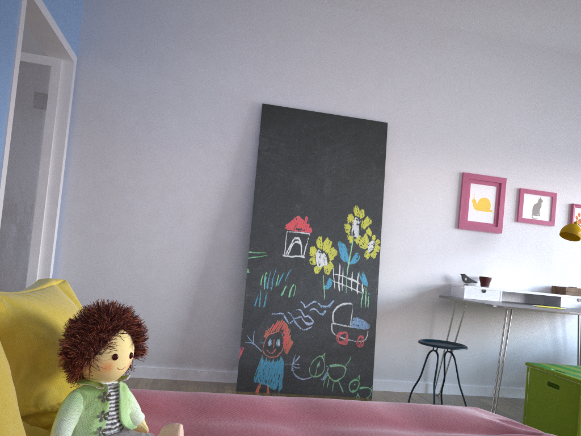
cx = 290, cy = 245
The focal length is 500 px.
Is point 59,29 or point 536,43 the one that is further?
point 536,43

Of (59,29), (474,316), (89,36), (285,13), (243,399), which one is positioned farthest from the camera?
(474,316)

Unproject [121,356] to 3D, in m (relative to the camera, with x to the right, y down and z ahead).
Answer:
(-0.34, 0.22, 1.01)

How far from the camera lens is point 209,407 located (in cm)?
141

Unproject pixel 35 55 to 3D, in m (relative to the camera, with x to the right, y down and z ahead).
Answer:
(-1.65, -1.23, 3.26)

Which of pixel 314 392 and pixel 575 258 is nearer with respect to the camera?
pixel 314 392

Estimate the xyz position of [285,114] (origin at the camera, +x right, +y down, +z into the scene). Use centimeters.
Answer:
(-3, -95, 364)

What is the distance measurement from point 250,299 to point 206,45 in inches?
72.1

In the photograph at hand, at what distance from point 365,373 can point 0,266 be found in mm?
2517

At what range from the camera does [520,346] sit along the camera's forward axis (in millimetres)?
3997

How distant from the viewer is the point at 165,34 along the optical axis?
354cm

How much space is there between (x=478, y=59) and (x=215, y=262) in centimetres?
260

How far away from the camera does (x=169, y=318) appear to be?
11.5ft

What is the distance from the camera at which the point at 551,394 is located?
114 inches

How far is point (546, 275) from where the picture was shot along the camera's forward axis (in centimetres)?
405

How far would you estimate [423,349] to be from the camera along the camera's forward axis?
12.6ft

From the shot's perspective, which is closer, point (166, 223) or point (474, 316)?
point (166, 223)

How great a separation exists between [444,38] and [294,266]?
215cm

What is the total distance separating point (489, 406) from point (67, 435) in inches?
133

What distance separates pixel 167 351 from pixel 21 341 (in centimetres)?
262

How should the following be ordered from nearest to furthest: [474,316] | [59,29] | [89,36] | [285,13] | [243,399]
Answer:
[243,399]
[59,29]
[89,36]
[285,13]
[474,316]

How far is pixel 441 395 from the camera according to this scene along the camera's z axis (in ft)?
11.6

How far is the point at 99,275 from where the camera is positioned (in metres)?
3.43
